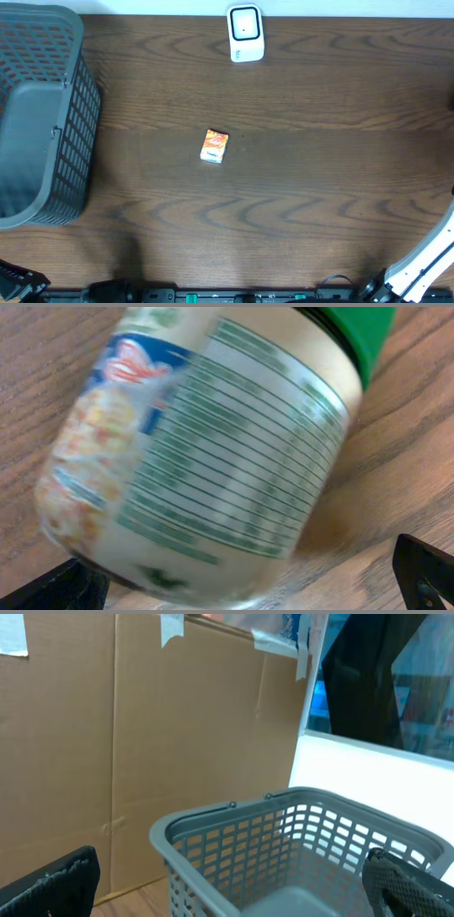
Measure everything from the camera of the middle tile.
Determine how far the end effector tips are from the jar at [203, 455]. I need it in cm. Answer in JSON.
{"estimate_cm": 5.0}
